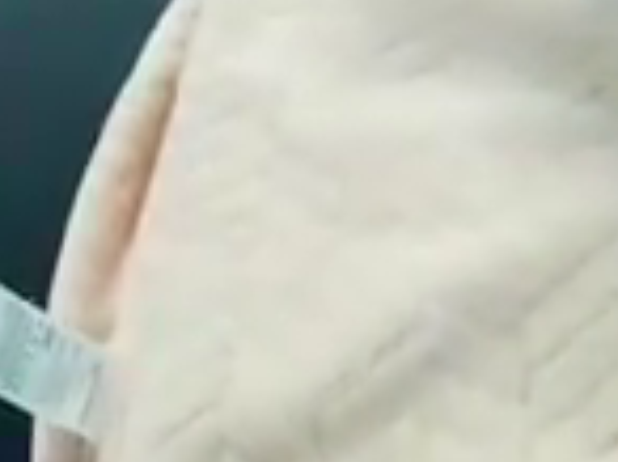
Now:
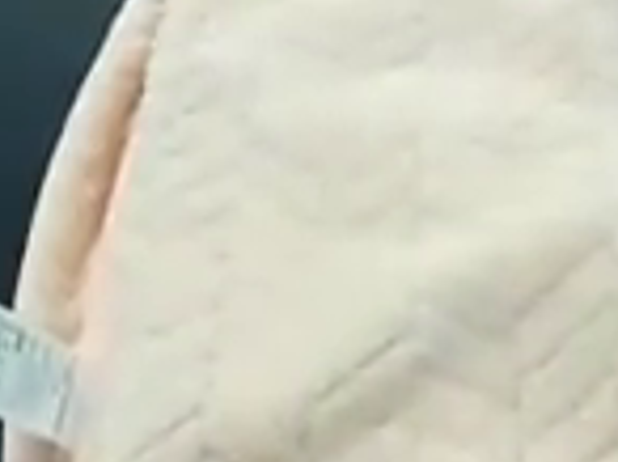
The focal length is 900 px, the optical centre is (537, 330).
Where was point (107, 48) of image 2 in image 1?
[143, 60]
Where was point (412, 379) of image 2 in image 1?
[423, 374]
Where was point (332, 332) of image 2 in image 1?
[347, 329]
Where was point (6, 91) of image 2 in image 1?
[49, 102]
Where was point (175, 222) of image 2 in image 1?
[204, 225]
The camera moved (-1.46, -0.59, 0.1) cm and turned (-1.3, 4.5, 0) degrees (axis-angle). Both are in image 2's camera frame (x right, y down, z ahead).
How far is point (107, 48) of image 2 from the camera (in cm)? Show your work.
In image 1: (143, 60)
Lens distortion: too large to triangulate
Depth by eye: about 29.5 cm
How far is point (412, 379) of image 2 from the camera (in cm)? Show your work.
In image 1: (423, 374)
Lens distortion: small
Corrected for the turn = (423, 374) rotated by (1.3, -4.5, 0) degrees = (350, 354)
Disparity in x = 350 - 412 = -62 px
Pixels from centre = 350 - 537 = -187 px
Depth = (focal length * move right - pixels from centre * move ahead) / disparity = (900 * (-1.46) - (-187) * 0.1) / (-62) = (-1314 - (-18.7)) / (-62) = -1295.3 / (-62) = 20.9 cm
